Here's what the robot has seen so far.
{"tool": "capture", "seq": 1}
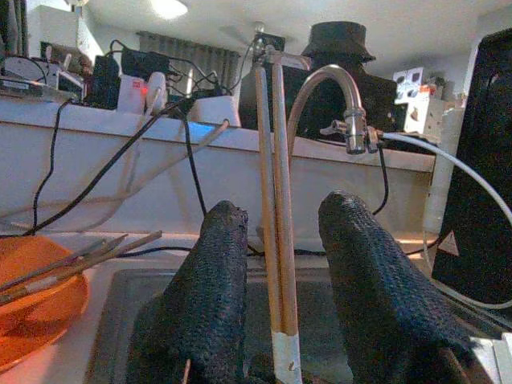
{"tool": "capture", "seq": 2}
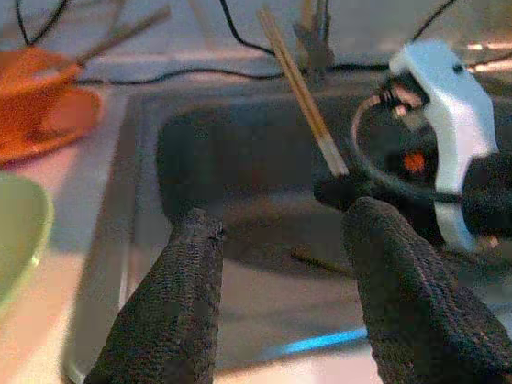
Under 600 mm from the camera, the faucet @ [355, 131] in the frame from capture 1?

yep

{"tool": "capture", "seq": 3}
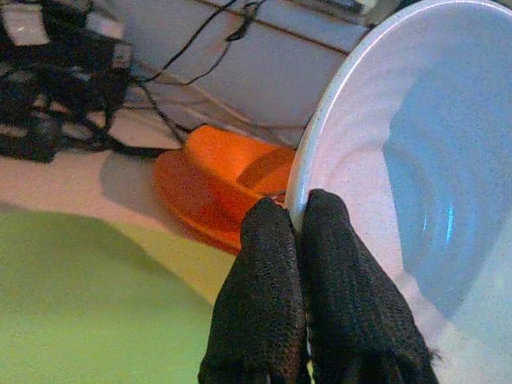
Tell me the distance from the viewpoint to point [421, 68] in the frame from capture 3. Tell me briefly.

That's 129 mm.

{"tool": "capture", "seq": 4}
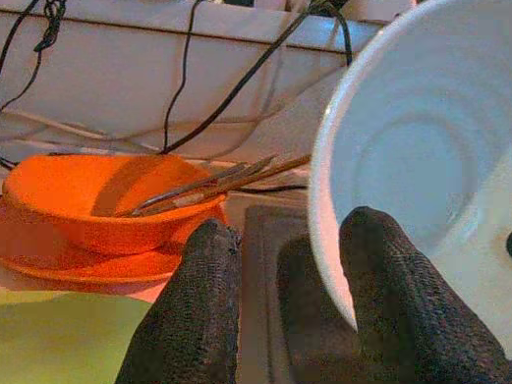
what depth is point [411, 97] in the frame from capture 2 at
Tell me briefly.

Roughly 194 mm.

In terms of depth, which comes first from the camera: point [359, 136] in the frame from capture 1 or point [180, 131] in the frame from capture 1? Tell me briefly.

Should be point [359, 136] in the frame from capture 1.

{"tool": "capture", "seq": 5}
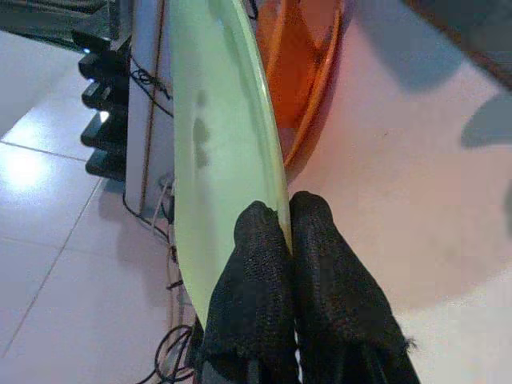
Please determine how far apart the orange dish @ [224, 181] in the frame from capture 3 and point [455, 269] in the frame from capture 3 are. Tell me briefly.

Close to 182 mm.

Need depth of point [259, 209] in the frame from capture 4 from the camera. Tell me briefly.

Approximately 502 mm.

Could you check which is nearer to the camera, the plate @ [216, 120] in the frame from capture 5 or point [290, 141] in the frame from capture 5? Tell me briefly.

The plate @ [216, 120] in the frame from capture 5, by the look of it.

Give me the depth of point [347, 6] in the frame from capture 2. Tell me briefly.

546 mm or so.

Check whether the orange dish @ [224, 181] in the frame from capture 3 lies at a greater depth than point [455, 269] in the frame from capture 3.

yep

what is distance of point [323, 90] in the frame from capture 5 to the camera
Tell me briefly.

About 288 mm from the camera.

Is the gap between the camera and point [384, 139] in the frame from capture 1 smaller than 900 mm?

yep

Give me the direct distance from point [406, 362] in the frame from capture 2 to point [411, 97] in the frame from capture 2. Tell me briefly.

Straight line: 160 mm.

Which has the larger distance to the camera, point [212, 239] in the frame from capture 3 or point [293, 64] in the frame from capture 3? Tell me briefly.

Point [293, 64] in the frame from capture 3 is farther.

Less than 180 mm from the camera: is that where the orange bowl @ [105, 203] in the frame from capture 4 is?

nope

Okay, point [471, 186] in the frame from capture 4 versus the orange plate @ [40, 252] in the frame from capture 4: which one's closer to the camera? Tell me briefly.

Point [471, 186] in the frame from capture 4 is nearer the lens.

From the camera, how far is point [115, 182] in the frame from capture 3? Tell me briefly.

364 mm or so.

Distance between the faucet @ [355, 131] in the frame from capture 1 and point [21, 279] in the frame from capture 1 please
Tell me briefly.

It's about 408 mm.

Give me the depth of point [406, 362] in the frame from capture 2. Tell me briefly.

67 mm, roughly.

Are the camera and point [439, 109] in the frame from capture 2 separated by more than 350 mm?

nope

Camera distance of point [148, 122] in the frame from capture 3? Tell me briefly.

Roughly 531 mm.

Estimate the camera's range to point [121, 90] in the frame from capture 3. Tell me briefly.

It's roughly 529 mm from the lens.

